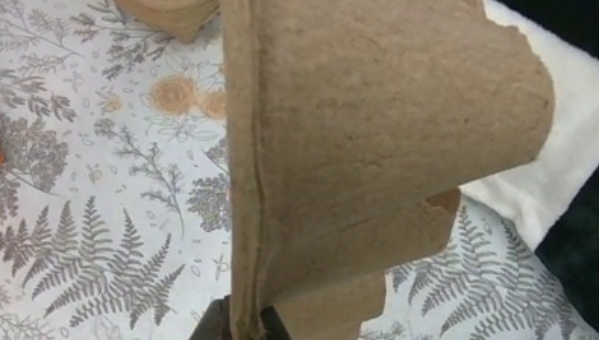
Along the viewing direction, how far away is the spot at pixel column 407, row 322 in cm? Measured from the camera, the spot at pixel column 407, row 322 is 46.3 centimetres away.
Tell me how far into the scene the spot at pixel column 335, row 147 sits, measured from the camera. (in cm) The distance between the lens and the spot at pixel column 335, row 147 is 10.2 centimetres.
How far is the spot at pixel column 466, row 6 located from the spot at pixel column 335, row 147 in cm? In the real scene, the spot at pixel column 466, row 6 and the spot at pixel column 335, row 147 are separated by 3.5 centimetres, point to point.
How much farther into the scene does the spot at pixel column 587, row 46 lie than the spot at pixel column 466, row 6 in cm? How much farther the spot at pixel column 587, row 46 is than the spot at pixel column 466, row 6 from the camera: 25.9 centimetres.
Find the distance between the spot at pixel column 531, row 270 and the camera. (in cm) As far as I can tell, the spot at pixel column 531, row 270 is 48.1 centimetres from the camera.
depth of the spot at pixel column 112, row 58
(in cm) The camera sees the spot at pixel column 112, row 58 at a depth of 57.3 centimetres.
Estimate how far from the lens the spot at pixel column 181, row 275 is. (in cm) Along the camera's viewing axis, the spot at pixel column 181, row 275 is 48.0 centimetres out.
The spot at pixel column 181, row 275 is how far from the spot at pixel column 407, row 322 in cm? The direct distance between the spot at pixel column 407, row 322 and the spot at pixel column 181, row 275 works out to 16.8 centimetres.
